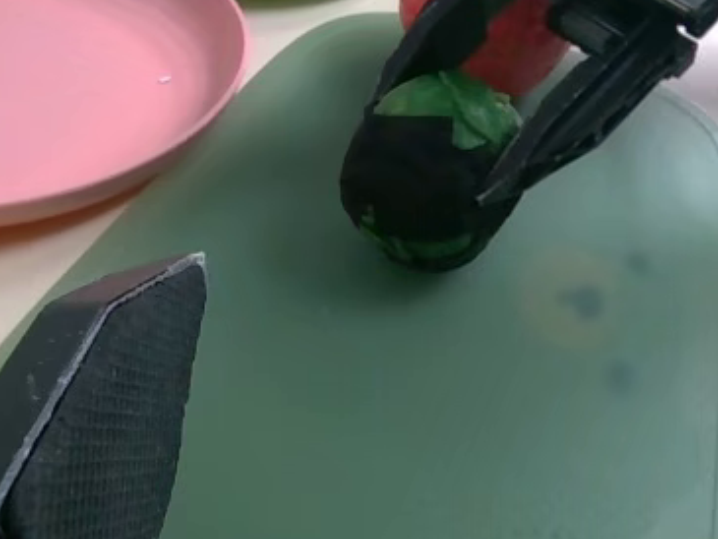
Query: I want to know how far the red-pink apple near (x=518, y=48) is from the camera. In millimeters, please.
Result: 289 millimeters
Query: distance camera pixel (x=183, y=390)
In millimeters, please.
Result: 93 millimeters
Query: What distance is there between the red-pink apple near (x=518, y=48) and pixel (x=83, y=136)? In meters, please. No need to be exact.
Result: 0.17 meters
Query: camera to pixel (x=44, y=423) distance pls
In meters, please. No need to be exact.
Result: 0.06 meters
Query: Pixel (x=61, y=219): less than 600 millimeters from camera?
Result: yes
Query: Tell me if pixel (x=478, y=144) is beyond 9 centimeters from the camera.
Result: yes
